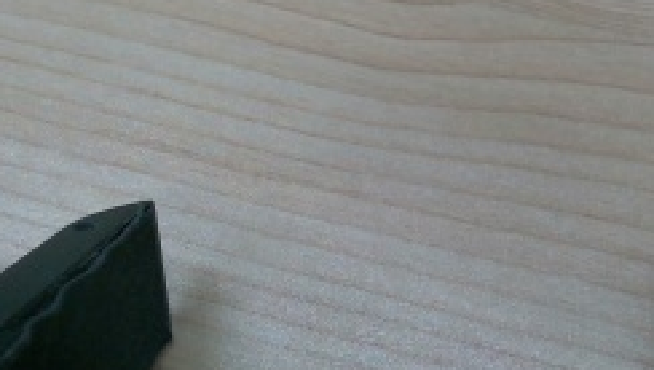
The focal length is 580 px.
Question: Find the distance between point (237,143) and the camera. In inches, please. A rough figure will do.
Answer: 4 inches.

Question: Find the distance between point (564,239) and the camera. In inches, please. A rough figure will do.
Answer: 4 inches.

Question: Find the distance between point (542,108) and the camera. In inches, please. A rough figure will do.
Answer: 4 inches.

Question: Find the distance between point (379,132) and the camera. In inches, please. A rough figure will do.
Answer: 4 inches.

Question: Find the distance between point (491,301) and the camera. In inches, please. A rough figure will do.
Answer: 4 inches.

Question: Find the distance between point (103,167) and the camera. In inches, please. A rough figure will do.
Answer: 5 inches.

